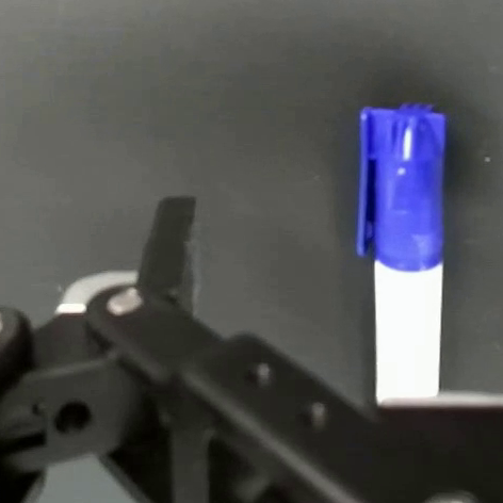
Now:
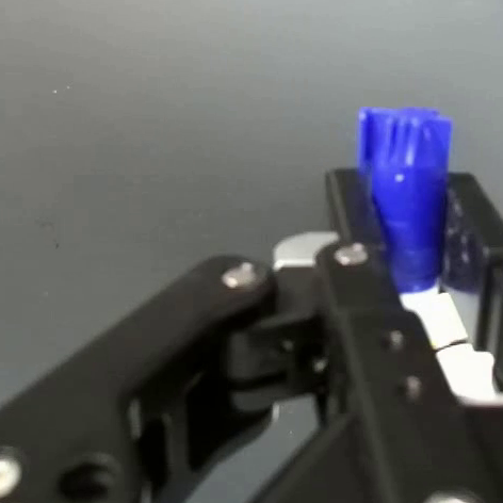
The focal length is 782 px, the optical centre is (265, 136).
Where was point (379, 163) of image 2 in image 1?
moved
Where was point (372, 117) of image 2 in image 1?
moved
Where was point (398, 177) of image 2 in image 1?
moved
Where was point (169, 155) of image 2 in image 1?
[116, 254]
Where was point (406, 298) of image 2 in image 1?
moved
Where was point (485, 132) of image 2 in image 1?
out of view
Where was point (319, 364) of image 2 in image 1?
on the gripper
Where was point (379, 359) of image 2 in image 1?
on the gripper
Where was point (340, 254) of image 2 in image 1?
on the gripper
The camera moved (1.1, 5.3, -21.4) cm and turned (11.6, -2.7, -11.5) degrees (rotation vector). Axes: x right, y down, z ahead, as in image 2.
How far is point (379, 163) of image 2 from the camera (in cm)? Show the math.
Same point in image 1: it moved, so can't triangulate
Estimated depth: about 16.7 cm
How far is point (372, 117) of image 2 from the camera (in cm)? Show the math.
Same point in image 1: it moved, so can't triangulate
Estimated depth: about 16.9 cm
